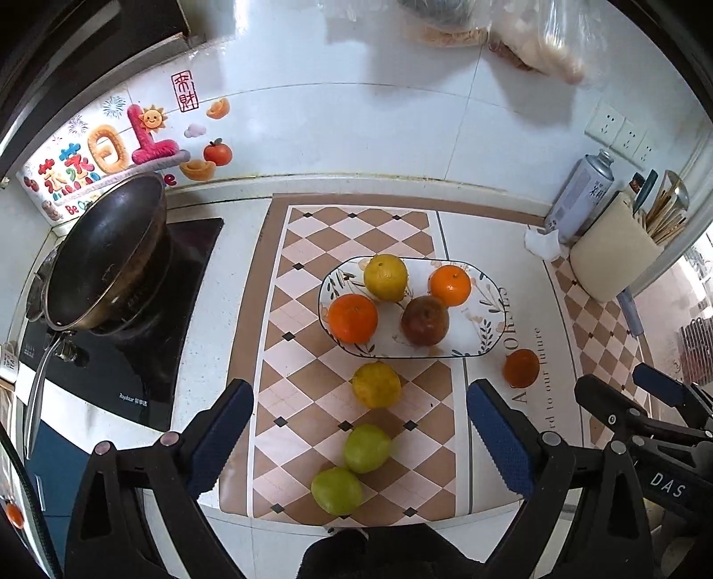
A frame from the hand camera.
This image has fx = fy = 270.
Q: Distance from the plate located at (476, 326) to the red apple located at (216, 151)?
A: 546 mm.
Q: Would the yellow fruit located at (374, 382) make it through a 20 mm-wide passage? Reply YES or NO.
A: NO.
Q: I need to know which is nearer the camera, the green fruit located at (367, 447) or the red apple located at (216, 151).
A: The green fruit.
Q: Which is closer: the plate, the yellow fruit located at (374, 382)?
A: The yellow fruit.
